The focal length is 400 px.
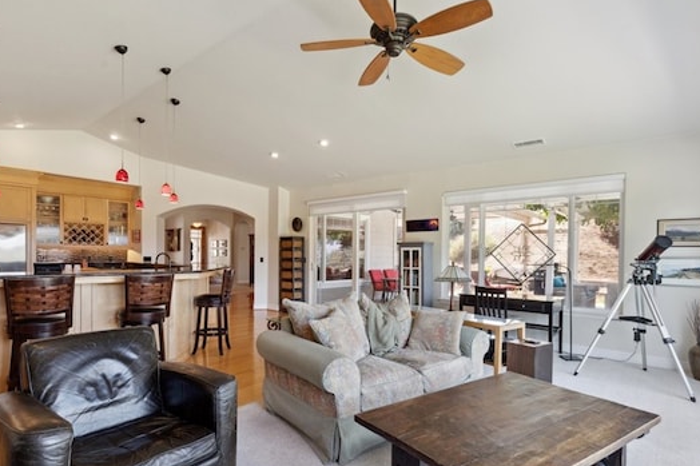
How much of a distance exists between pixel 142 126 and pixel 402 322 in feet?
16.4

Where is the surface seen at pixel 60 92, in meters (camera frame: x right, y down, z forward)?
(-3.27, -1.58, 4.41)

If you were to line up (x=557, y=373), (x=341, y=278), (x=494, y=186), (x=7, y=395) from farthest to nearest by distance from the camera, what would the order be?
(x=341, y=278)
(x=494, y=186)
(x=557, y=373)
(x=7, y=395)

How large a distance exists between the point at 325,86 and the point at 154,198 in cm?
461

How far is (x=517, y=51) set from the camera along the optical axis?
3.48 m

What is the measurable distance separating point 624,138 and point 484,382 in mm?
3869

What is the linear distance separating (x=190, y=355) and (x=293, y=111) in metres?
3.27

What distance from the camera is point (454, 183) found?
20.6 feet

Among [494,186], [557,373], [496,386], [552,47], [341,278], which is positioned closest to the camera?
[496,386]

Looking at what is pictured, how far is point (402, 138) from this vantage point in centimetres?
549

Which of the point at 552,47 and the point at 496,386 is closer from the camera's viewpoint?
the point at 496,386

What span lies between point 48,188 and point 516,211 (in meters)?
7.86

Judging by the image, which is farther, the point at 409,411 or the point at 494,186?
the point at 494,186

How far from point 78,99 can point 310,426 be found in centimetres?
473

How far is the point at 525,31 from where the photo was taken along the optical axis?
3.24 meters

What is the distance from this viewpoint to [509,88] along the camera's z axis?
4010mm

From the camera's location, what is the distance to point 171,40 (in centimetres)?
361

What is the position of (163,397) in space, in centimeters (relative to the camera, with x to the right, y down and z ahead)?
(-102, 90, 207)

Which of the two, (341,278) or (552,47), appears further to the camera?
(341,278)

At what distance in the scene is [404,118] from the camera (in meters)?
4.92

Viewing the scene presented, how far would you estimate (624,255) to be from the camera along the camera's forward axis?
489cm

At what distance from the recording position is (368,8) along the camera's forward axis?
2202 millimetres

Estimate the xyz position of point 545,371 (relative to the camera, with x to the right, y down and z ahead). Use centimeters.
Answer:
(161, 116, 329)
